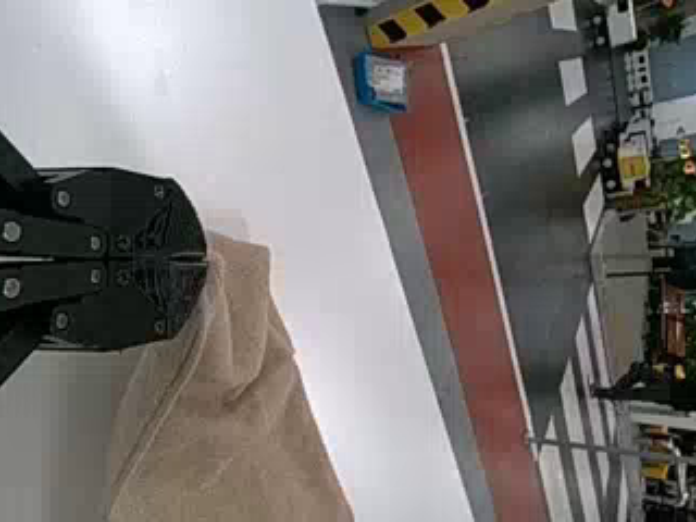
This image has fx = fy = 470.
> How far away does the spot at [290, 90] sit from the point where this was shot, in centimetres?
About 48.9 cm from the camera.
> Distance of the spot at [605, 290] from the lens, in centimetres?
646.9 cm.
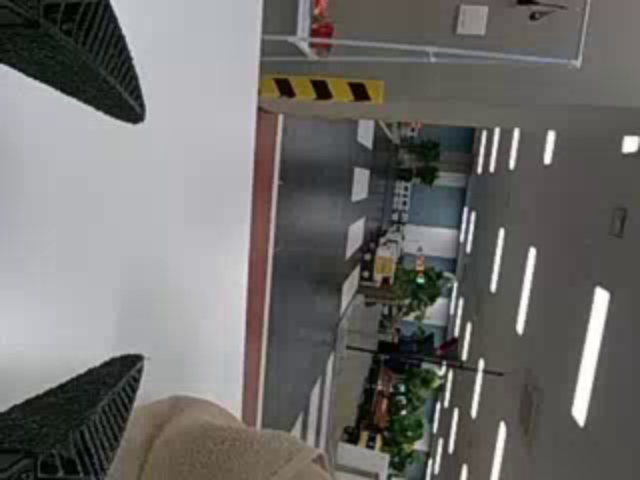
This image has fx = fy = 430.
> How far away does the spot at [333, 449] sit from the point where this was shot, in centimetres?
About 735.0 cm from the camera.
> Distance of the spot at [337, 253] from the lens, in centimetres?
603.8 cm.
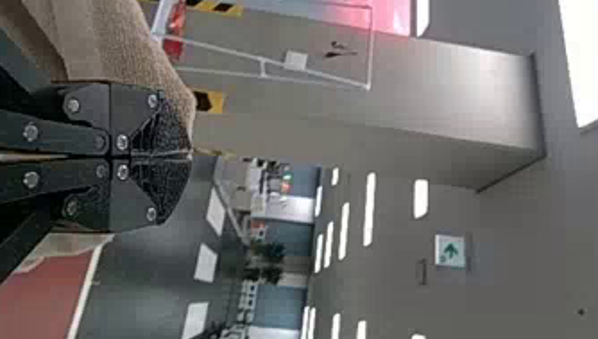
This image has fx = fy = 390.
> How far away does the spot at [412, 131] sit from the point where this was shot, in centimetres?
About 217.8 cm from the camera.
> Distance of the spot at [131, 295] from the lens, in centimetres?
359.0 cm.
